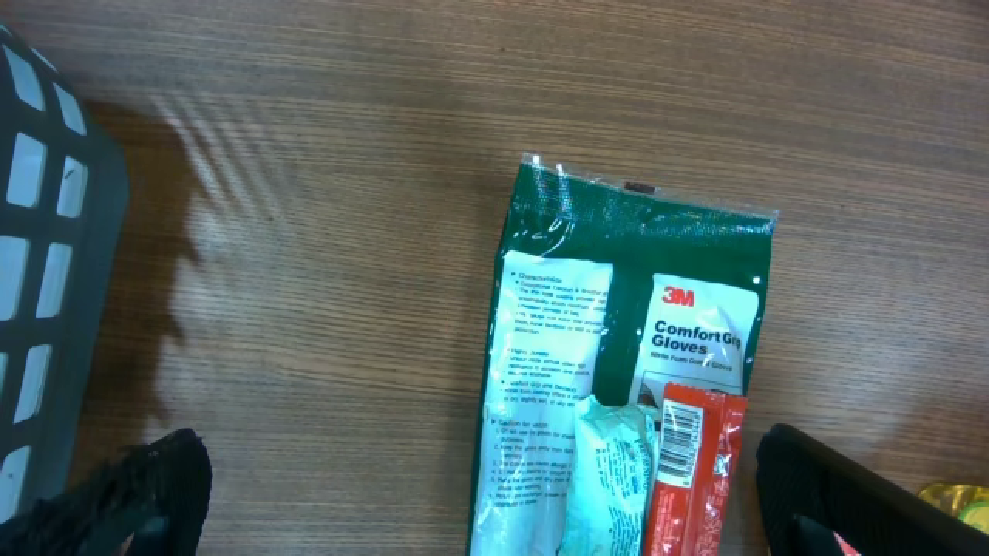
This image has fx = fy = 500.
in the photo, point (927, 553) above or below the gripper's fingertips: Below
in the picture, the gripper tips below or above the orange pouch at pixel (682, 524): Above
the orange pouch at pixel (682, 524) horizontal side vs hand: Right
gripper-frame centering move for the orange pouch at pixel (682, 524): Right: 74 mm and down: 102 mm
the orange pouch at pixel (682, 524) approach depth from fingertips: 64 mm
